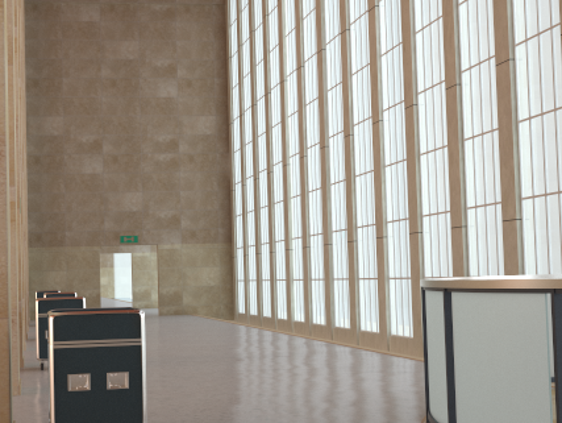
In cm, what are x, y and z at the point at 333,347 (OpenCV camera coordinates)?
(135, 349, 3010)

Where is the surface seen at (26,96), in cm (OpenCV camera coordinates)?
(-1313, -592, 5982)

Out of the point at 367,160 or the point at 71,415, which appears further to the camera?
the point at 367,160

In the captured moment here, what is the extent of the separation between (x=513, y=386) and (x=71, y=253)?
5106cm

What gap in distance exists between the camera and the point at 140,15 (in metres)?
61.3

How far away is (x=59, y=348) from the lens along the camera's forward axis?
1269 cm

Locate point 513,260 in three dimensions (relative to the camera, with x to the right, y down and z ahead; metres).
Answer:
(5.08, 1.06, 25.56)

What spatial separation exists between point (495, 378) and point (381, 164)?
24.5 meters

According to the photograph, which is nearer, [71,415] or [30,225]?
[71,415]

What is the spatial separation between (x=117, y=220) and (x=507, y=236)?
37.1m

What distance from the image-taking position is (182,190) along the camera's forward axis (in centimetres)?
6121

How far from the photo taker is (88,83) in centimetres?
6053

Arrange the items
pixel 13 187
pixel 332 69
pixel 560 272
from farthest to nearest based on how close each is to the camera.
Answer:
pixel 332 69, pixel 560 272, pixel 13 187

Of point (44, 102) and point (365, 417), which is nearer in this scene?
point (365, 417)

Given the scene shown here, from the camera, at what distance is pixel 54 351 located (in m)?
12.7

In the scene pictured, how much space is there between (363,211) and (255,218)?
17.7 metres

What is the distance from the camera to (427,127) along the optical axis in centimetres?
3135

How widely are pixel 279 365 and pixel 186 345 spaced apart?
28.1 ft

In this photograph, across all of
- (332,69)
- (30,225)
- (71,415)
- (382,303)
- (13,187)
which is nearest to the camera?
(71,415)

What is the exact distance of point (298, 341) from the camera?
32.9 metres

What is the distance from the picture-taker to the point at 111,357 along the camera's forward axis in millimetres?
12795

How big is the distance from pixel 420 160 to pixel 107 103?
31801 mm

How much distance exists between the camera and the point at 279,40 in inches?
1924
